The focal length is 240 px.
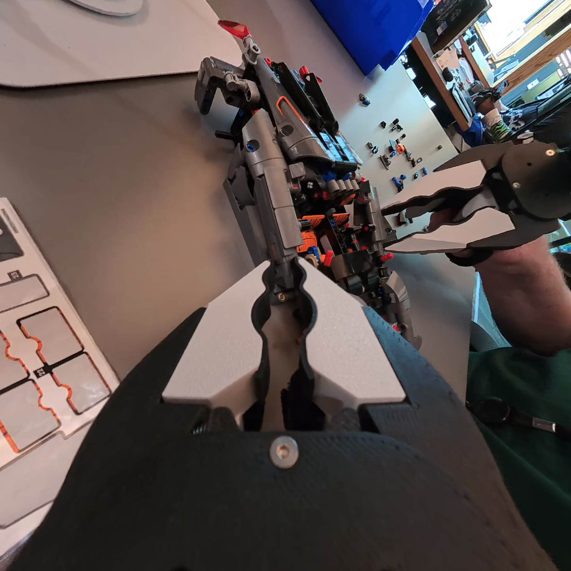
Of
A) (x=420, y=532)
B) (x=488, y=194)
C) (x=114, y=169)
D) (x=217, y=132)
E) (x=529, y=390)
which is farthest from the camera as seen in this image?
(x=529, y=390)

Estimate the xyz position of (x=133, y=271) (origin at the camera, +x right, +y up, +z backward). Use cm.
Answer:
(-8.4, 0.8, -13.2)

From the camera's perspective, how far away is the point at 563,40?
7.941 ft

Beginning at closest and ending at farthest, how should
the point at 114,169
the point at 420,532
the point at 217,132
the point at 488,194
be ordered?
the point at 420,532
the point at 114,169
the point at 217,132
the point at 488,194

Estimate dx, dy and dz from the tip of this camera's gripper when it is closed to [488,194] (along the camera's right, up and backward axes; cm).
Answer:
(18.8, 6.9, -7.1)

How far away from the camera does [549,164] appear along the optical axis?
202mm

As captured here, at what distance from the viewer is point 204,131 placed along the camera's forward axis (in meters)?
0.189

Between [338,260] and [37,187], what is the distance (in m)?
0.171

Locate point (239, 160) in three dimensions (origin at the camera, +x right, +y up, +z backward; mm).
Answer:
(-31, 84, -160)

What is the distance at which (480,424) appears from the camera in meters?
0.254

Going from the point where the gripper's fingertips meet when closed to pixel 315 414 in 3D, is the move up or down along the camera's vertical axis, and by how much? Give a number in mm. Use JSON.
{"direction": "down", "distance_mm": 104}

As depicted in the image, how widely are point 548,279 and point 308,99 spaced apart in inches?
13.03

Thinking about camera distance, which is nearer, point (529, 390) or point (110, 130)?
point (110, 130)

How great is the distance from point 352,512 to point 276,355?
12.6 centimetres

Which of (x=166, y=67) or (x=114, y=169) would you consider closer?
(x=114, y=169)

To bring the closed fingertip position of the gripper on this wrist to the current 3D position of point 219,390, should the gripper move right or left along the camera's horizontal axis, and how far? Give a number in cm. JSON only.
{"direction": "left", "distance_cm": 1.8}

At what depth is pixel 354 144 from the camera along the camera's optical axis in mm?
327

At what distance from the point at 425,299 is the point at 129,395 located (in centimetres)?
33.0

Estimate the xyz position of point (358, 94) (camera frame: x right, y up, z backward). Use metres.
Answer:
(0.118, 0.310, -0.389)

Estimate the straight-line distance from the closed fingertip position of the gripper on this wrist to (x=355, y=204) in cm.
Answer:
9.4

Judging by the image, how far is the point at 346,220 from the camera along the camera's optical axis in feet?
0.677

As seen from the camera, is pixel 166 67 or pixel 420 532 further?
pixel 166 67

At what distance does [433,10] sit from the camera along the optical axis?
140.9cm

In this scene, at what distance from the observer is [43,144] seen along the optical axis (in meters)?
0.127

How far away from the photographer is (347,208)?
0.254m

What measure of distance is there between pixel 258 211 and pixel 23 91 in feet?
0.453

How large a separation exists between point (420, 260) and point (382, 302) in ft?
0.602
